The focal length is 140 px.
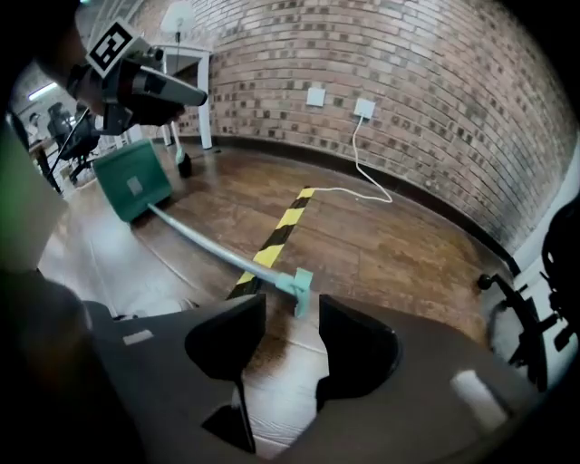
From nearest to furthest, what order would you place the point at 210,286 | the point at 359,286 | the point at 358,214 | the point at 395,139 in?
the point at 210,286, the point at 359,286, the point at 358,214, the point at 395,139

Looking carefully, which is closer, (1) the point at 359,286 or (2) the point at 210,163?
(1) the point at 359,286

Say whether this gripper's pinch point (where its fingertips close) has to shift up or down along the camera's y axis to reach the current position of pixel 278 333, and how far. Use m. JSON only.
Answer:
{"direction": "down", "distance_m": 0.126}

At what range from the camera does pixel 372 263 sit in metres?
0.322

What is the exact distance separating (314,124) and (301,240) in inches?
26.77

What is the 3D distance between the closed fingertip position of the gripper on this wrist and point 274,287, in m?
0.165

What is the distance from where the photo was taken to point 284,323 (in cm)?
21.1

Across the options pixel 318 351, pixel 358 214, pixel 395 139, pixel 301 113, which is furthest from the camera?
pixel 301 113

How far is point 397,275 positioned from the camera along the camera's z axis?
0.299 m

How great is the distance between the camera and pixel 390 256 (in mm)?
343

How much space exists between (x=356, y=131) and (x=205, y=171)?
2.644ft

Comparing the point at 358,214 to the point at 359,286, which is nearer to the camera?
the point at 359,286

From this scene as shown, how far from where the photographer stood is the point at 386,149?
1.916 ft

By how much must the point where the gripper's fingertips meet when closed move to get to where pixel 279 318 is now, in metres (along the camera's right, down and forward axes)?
(-0.014, 0.107, 0.110)

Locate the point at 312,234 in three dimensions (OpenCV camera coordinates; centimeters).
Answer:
(5.7, 1.6, 37.1)

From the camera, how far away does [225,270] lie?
26.3cm

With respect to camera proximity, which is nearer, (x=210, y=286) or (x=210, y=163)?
(x=210, y=286)

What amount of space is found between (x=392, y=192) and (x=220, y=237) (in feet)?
2.961

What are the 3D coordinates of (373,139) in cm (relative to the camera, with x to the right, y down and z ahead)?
(43.2, -47.0, 57.9)

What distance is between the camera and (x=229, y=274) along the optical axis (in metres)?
0.259

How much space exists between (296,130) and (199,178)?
0.586m

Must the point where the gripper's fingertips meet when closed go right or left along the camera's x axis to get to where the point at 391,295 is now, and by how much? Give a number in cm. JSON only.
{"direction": "right", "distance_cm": 24.3}

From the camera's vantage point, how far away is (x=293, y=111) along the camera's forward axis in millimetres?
628

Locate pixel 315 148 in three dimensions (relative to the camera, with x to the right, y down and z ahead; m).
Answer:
(0.142, -0.471, 0.728)

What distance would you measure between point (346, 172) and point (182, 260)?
2.808 feet

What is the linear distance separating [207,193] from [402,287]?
68.4 centimetres

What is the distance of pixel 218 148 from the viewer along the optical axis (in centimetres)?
90.3
